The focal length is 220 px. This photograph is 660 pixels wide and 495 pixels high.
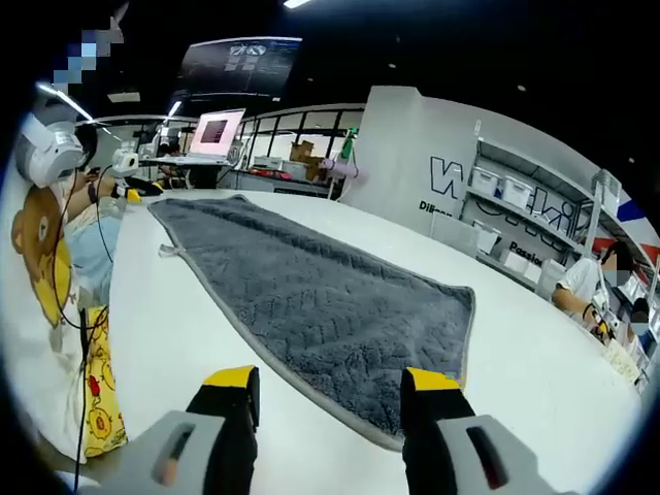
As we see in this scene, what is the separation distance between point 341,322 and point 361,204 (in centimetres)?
287.4

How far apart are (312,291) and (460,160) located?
8.903 feet

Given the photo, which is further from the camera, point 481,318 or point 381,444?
point 481,318

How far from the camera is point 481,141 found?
4.852ft

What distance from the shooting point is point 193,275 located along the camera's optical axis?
8.80 inches

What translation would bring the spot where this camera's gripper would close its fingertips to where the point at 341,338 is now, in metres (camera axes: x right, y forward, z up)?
(-0.002, 0.053, -0.008)

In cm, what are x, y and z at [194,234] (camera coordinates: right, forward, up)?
(-22.8, 30.8, 5.1)

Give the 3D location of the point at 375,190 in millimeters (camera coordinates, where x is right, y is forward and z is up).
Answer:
(595, 2762, 1004)

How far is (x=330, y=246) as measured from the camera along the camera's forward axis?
37.0cm

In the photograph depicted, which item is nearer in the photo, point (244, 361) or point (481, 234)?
point (244, 361)

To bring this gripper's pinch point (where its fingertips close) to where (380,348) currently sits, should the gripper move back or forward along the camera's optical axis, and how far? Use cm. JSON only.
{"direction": "forward", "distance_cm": 5.0}

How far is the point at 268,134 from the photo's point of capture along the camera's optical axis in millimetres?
4728

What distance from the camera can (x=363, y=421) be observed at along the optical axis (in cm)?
11.6

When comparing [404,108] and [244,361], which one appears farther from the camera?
[404,108]

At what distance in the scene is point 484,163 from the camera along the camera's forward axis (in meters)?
1.806

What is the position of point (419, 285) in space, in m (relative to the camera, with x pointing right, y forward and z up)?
(0.144, 0.336, -0.033)

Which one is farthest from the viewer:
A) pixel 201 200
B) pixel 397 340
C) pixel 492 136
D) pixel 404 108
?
pixel 404 108

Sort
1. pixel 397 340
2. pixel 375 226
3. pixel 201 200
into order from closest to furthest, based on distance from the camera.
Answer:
1. pixel 397 340
2. pixel 201 200
3. pixel 375 226

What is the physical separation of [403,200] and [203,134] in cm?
237.3

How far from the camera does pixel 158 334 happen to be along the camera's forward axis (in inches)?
5.16

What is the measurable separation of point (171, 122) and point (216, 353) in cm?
694.2

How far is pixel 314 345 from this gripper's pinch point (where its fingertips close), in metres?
0.048

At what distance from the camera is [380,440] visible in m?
0.104

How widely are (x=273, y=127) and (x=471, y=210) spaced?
16.240ft

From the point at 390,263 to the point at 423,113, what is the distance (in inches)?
114.16

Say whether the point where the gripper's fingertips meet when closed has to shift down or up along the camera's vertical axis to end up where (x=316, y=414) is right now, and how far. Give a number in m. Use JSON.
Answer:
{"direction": "down", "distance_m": 0.043}

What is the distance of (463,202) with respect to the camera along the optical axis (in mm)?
1923
